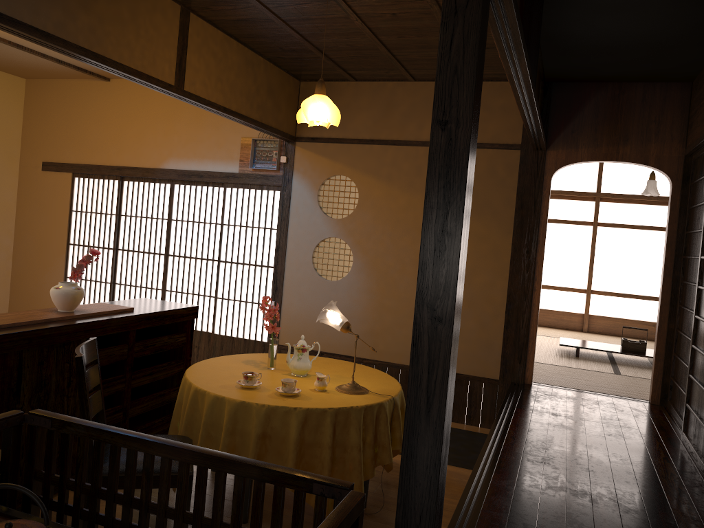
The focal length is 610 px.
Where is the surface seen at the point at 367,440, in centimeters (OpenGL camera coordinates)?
(8, -104, -326)

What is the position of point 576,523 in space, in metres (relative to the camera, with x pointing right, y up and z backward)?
(0.97, -1.19, -2.62)

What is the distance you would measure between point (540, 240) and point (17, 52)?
17.2 feet

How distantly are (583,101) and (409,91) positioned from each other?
4.95 feet

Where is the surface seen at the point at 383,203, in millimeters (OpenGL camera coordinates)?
(291, 396, -5674)

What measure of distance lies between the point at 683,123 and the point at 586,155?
2.49 feet

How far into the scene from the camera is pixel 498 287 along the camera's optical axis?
17.4 feet

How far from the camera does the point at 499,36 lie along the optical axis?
2.45 metres

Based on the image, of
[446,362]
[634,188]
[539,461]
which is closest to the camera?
[446,362]

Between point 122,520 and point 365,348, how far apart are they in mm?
3964

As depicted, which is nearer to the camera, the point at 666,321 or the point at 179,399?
the point at 179,399

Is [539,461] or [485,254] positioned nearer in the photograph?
[539,461]

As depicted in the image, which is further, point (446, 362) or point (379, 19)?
point (379, 19)

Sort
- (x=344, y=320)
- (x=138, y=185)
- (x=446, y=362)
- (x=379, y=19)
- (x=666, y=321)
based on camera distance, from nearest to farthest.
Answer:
(x=446, y=362), (x=379, y=19), (x=666, y=321), (x=138, y=185), (x=344, y=320)

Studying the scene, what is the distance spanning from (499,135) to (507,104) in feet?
0.92

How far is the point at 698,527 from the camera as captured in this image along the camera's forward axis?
8.83 feet

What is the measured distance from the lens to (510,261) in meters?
5.28

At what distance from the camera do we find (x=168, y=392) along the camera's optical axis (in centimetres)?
425

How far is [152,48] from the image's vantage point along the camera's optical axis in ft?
12.8

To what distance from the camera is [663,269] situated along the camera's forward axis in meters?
4.88

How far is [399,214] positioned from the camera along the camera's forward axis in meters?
5.62

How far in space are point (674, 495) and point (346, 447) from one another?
1650 millimetres

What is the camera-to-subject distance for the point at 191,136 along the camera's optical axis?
638 centimetres
